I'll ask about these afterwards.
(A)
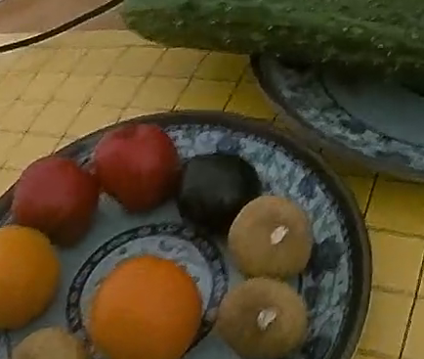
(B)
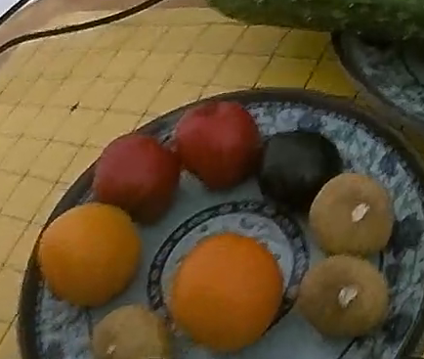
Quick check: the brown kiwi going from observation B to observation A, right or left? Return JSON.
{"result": "left"}

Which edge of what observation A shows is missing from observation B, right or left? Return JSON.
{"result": "right"}

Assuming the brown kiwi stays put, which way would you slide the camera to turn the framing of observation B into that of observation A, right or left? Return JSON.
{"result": "right"}

